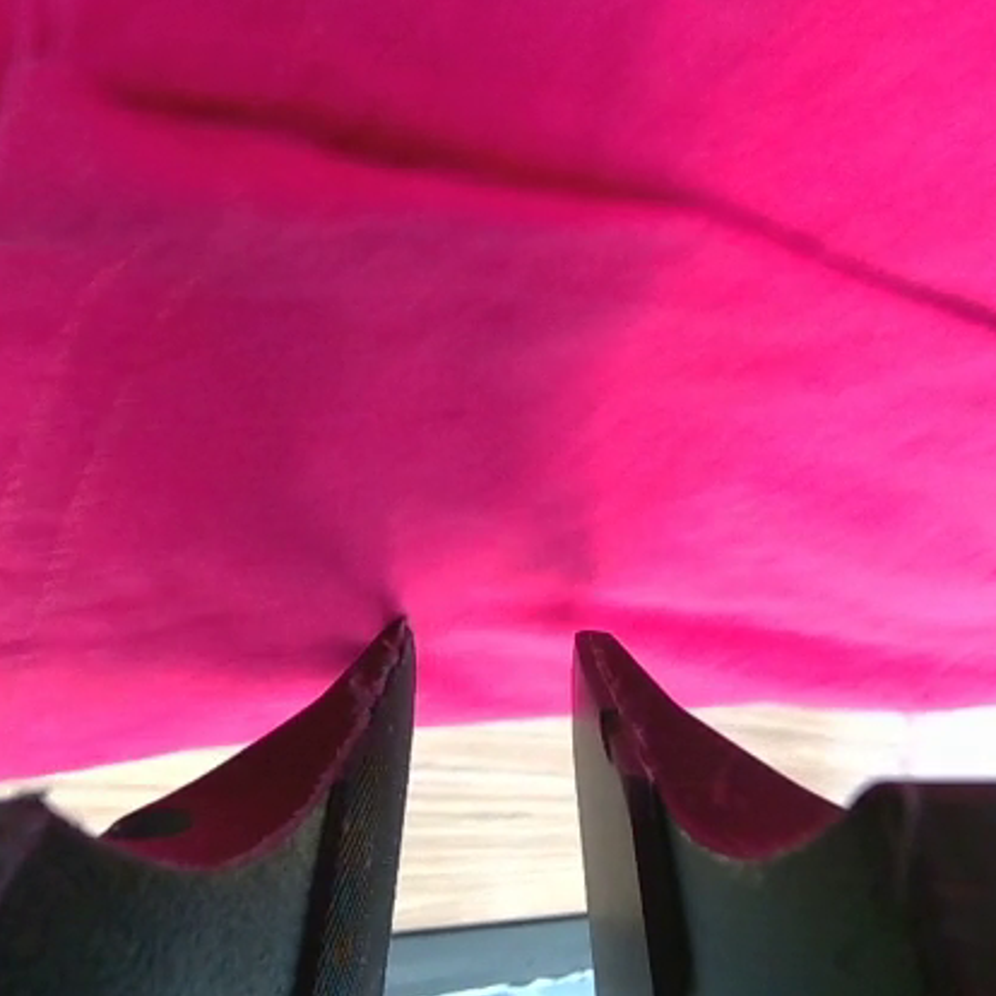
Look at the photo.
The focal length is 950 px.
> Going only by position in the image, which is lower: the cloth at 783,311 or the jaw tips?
the jaw tips
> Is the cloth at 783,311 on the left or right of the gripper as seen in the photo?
right
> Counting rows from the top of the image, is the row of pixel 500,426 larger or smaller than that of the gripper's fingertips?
smaller
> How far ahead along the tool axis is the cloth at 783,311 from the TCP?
1.1 cm
